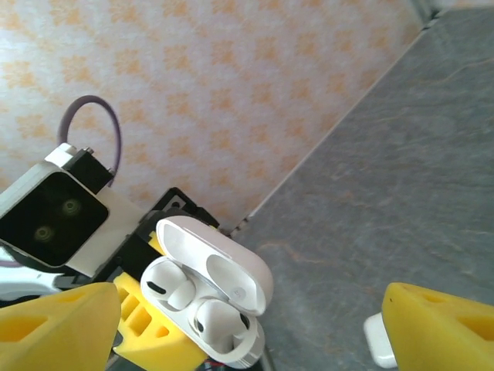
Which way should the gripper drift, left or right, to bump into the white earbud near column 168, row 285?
left
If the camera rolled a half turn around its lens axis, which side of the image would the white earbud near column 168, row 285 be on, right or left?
right
